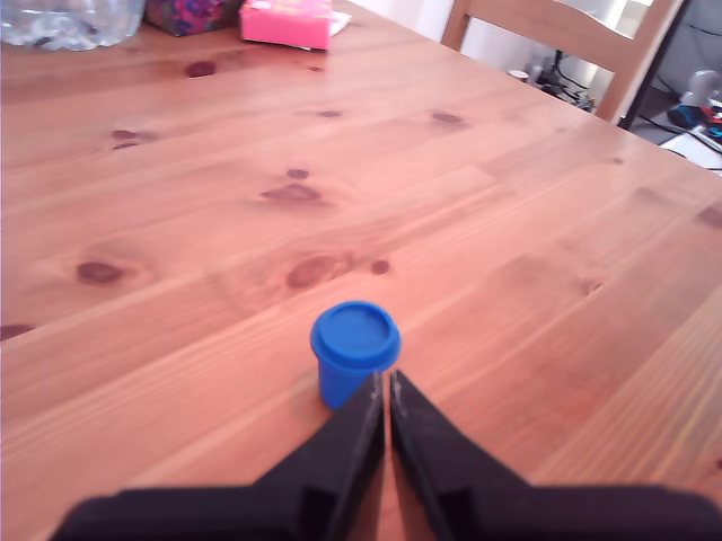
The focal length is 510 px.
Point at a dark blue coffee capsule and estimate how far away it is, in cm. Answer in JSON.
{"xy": [354, 351], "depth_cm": 19.5}
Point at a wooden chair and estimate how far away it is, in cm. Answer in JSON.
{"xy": [564, 30], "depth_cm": 74.4}
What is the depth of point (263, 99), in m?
0.452
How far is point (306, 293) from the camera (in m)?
0.275
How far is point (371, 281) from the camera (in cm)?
29.0
